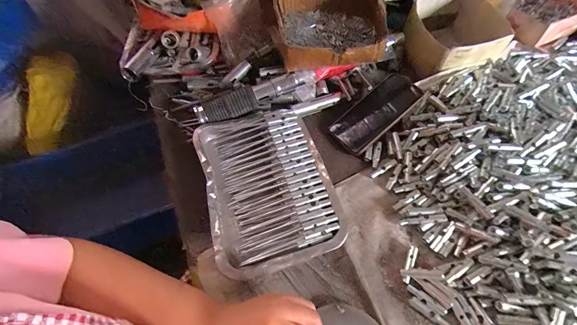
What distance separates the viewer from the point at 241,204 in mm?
440

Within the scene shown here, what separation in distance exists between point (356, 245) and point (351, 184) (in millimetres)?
99

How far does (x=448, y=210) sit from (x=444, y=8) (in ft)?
1.414

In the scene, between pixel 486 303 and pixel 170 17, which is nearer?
pixel 486 303

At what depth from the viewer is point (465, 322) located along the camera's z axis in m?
0.358

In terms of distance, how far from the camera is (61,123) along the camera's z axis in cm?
90.2

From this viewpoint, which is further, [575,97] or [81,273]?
[575,97]

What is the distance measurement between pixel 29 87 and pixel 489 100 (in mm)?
1163

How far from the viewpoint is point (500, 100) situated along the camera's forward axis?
46.5 cm

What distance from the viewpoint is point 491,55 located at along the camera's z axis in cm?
51.0

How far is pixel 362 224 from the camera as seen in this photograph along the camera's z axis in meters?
0.429

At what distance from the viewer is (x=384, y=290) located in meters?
0.384

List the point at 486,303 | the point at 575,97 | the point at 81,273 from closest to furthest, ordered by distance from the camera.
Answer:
the point at 81,273, the point at 486,303, the point at 575,97

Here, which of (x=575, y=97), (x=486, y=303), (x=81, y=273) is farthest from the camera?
(x=575, y=97)

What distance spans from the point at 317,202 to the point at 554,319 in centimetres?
30.3

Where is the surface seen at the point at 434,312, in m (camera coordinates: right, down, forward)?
(0.182, 0.188, 0.364)

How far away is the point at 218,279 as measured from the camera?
0.389 m

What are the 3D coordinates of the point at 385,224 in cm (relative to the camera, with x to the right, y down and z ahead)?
(14.4, 9.1, 43.2)

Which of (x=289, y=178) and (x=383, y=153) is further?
(x=383, y=153)

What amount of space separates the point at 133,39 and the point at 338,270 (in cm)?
56.2

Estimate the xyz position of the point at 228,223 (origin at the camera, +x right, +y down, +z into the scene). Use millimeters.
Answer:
(-87, 88, 424)

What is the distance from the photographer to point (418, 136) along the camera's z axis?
1.596 feet

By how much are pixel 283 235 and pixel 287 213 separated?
0.102ft
